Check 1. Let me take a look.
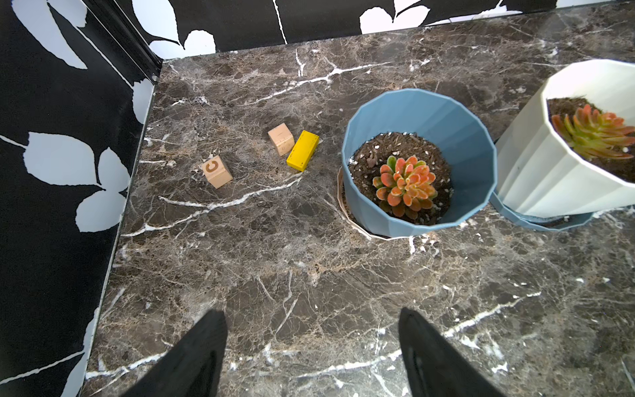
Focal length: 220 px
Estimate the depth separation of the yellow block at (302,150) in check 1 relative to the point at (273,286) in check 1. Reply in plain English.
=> The yellow block at (302,150) in check 1 is farther from the camera than the point at (273,286) in check 1 by 50 mm.
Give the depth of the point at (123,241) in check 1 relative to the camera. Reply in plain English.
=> Seen from the camera, the point at (123,241) in check 1 lies at a depth of 326 mm.
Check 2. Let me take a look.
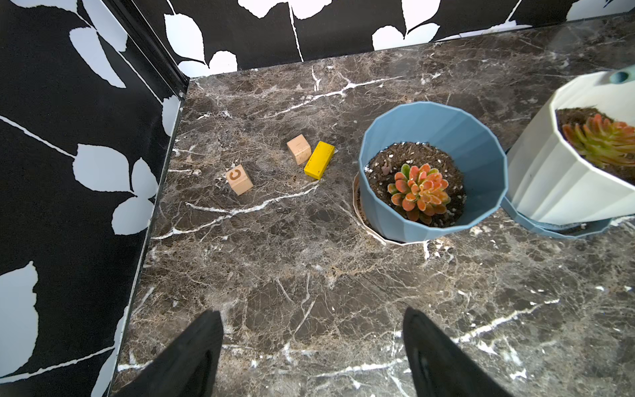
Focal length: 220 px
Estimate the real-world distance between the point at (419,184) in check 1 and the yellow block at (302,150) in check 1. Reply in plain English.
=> The 3D distance between the point at (419,184) in check 1 and the yellow block at (302,150) in check 1 comes to 179 mm.
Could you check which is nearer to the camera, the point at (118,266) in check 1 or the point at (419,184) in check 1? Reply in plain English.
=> Between the point at (118,266) in check 1 and the point at (419,184) in check 1, the one closer to the camera is the point at (419,184) in check 1.
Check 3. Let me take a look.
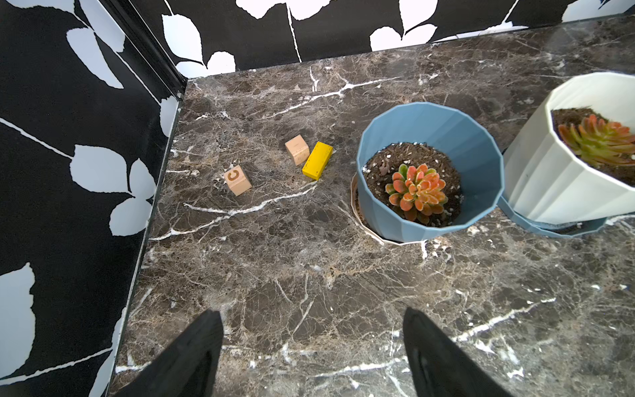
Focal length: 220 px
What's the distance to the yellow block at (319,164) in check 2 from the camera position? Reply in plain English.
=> The yellow block at (319,164) in check 2 sits 361 mm from the camera.
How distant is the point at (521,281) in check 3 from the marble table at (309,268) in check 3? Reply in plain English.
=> The real-world distance between the marble table at (309,268) in check 3 and the point at (521,281) in check 3 is approximately 267 mm.
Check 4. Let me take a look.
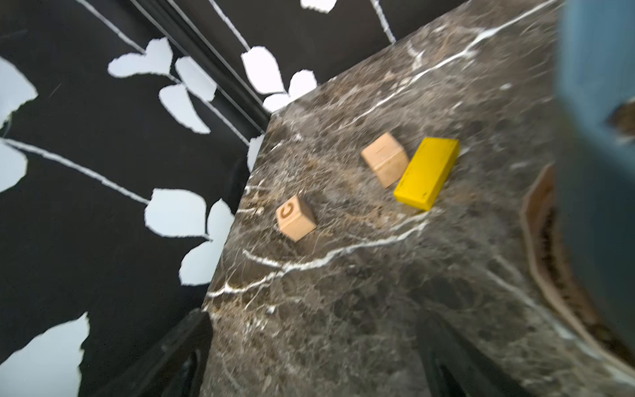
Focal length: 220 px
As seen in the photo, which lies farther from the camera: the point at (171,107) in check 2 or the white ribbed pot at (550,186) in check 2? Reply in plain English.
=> Checking the point at (171,107) in check 2 against the white ribbed pot at (550,186) in check 2, the farther from the camera turns out to be the point at (171,107) in check 2.
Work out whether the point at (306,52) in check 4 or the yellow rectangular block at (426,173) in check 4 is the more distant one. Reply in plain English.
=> Comparing the point at (306,52) in check 4 with the yellow rectangular block at (426,173) in check 4, the object at greater depth is the point at (306,52) in check 4.
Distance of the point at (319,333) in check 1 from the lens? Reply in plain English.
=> Judging by eye, the point at (319,333) in check 1 is 273 mm from the camera.
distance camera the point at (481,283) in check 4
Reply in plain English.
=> Judging by eye, the point at (481,283) in check 4 is 143 mm from the camera.
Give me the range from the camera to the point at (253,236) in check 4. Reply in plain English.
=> Along the camera's viewing axis, the point at (253,236) in check 4 is 304 mm out.
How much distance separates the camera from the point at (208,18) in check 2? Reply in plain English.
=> The point at (208,18) in check 2 appears at a camera distance of 418 mm.
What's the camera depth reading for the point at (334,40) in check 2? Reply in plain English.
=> The point at (334,40) in check 2 sits 474 mm from the camera.
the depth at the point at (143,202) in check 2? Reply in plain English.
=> The photo places the point at (143,202) in check 2 at a depth of 409 mm.
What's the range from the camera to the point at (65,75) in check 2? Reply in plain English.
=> The camera is separated from the point at (65,75) in check 2 by 298 mm.
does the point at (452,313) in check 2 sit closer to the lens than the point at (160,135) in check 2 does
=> yep
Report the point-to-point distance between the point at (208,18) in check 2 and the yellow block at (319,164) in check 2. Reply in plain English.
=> The yellow block at (319,164) in check 2 lies at a distance from the point at (208,18) in check 2 of about 352 mm.
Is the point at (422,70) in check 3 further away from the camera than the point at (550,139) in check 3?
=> yep
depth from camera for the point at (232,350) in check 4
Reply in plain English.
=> Judging by eye, the point at (232,350) in check 4 is 229 mm from the camera.
